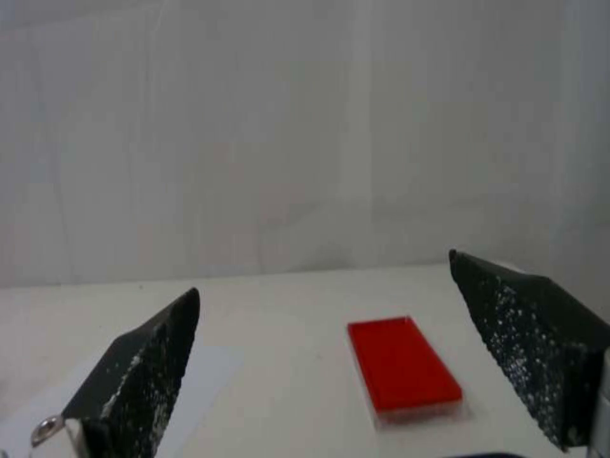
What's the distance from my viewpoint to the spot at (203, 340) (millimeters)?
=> 433
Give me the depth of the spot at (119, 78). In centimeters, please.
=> 54.2
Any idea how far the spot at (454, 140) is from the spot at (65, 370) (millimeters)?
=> 636
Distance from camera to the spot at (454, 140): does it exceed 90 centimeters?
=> no
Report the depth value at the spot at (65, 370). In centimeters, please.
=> 39.0
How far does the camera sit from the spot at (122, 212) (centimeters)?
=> 59.2
